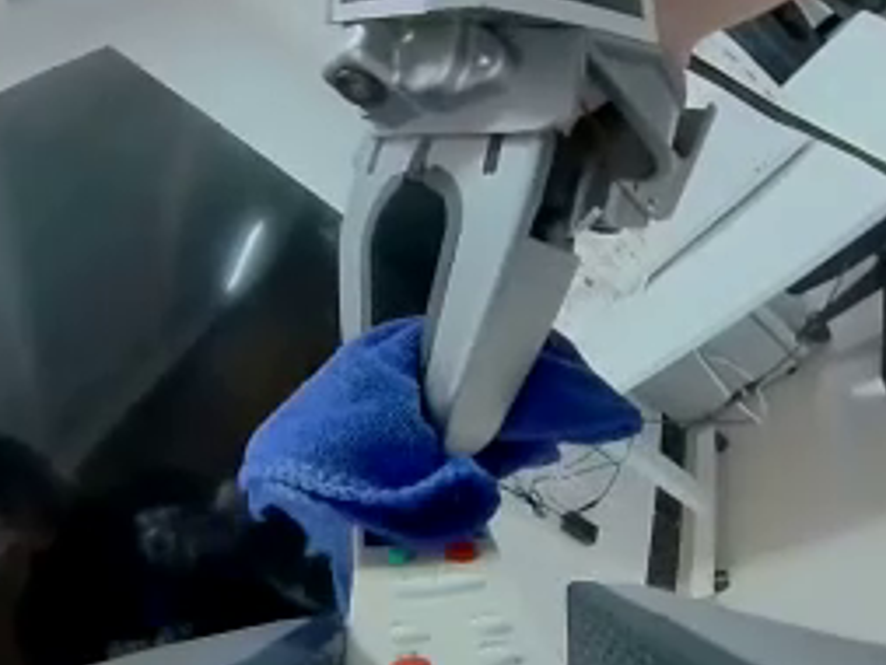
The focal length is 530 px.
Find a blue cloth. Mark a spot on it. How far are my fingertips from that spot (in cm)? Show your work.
Where the fingertips would meet: at (484, 581), depth: about 11.0 cm
Blue cloth: at (348, 456), depth: about 12.6 cm
Forward = object depth - fingertip depth = 12.6 - 11.0 = 1.6 cm
Right of the fingertips: about -3.2 cm
Down from the fingertips: about -2.4 cm
Distance = sqrt(forward^2 + right^2 + down^2) = sqrt(1.6^2 + (-3.2)^2 + (-2.4)^2) = 4.3 cm
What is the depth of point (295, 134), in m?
1.575
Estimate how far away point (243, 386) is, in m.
0.492
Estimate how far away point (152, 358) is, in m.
0.455
